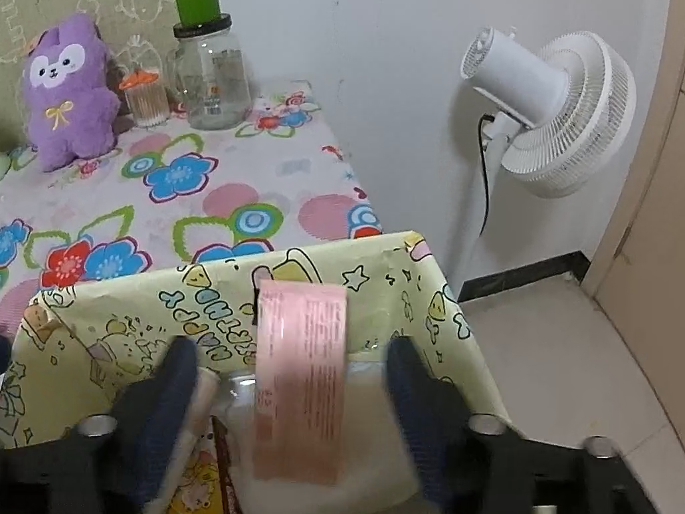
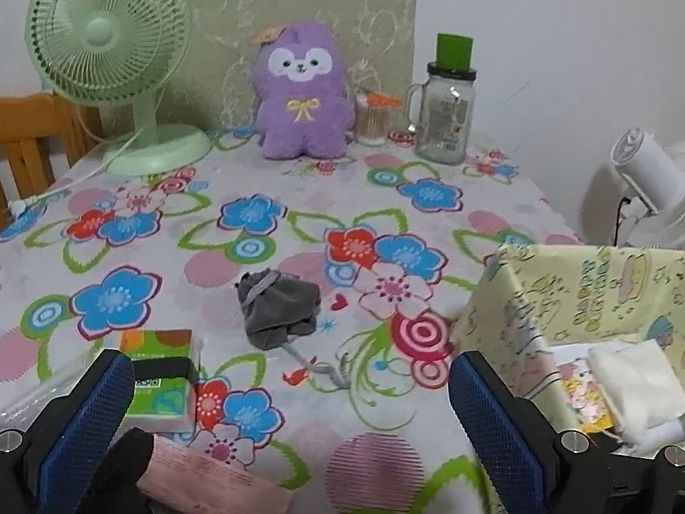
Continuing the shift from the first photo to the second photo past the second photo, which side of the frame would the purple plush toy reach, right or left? right
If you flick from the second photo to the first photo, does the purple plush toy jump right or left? left
